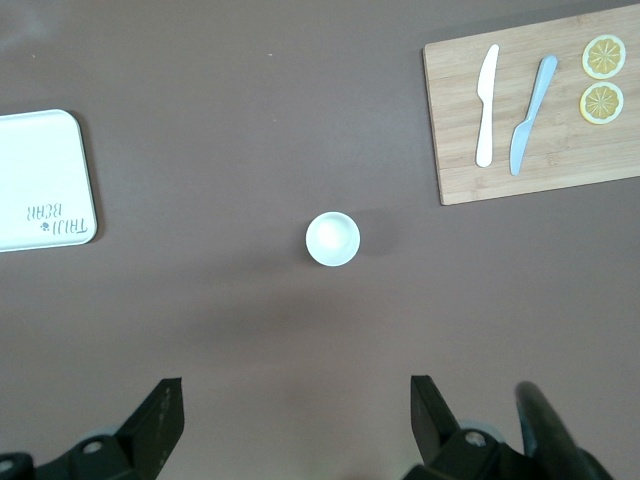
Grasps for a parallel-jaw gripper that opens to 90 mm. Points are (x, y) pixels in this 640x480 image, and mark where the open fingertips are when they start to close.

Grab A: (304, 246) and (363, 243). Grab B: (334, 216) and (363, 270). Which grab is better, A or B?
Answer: A

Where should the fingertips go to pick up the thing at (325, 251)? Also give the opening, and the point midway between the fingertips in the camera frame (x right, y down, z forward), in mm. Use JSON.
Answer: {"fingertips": [[305, 226], [362, 245]], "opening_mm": 90, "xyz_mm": [17, -8, 583]}

